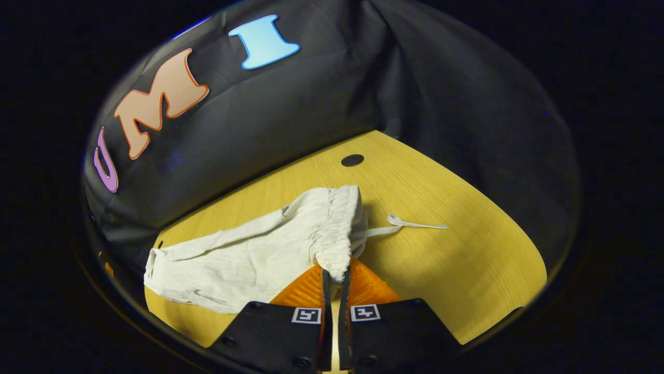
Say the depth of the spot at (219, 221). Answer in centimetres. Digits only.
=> 37.0
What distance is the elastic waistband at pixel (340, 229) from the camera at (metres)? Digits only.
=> 0.158
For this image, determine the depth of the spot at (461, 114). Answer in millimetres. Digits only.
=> 340
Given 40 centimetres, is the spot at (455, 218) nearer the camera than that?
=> yep
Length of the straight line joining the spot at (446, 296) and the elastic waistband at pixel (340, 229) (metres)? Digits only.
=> 0.149
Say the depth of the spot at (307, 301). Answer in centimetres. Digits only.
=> 7.5
